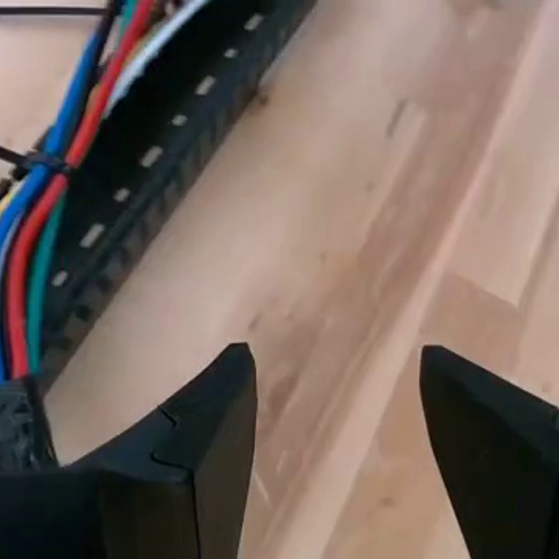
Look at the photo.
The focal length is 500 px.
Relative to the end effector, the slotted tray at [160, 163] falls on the left.
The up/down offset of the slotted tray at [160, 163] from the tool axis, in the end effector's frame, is 2.9 cm up.
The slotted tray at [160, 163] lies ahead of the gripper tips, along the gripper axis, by 13.9 cm.
